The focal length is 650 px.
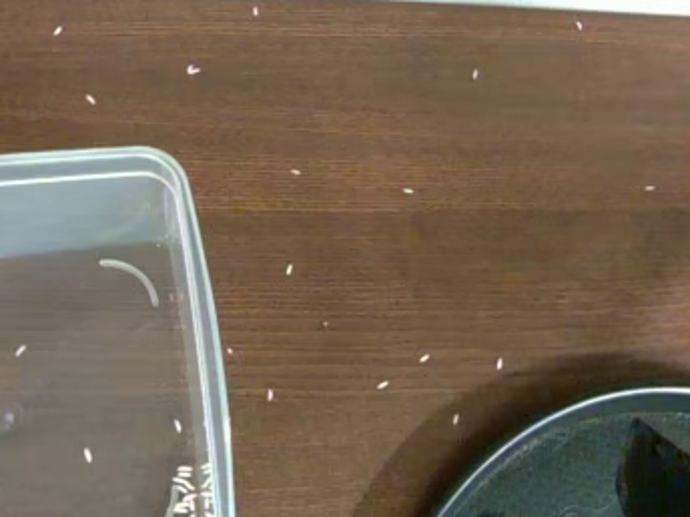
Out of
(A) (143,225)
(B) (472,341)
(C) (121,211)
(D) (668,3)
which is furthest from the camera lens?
(D) (668,3)

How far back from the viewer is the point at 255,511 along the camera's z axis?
1.076 feet

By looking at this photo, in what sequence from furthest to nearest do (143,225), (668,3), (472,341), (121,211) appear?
(668,3)
(472,341)
(143,225)
(121,211)

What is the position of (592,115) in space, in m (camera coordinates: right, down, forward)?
(0.163, -0.095, 0.434)

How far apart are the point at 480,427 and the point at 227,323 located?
0.148 metres

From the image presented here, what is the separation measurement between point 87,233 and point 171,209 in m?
0.089

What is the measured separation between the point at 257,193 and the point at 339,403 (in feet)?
0.413

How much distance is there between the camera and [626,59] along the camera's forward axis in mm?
452

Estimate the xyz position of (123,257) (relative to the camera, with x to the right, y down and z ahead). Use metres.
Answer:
(-0.119, -0.001, 0.345)

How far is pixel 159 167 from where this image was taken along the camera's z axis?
10.25 inches

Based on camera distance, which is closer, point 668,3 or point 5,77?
point 5,77

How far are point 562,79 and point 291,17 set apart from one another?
0.185 meters

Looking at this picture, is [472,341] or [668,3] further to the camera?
[668,3]

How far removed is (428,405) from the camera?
1.180 feet

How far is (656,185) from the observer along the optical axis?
0.429m

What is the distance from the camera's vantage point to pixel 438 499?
0.348 metres

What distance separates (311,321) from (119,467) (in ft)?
0.400

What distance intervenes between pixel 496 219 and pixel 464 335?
0.075 metres

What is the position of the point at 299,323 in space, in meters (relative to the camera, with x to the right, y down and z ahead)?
(-0.025, 0.035, 0.357)

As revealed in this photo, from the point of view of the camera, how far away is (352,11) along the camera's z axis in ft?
1.375

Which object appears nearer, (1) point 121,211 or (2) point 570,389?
(1) point 121,211

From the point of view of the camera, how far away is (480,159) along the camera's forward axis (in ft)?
1.339

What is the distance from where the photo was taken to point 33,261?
1.097 ft
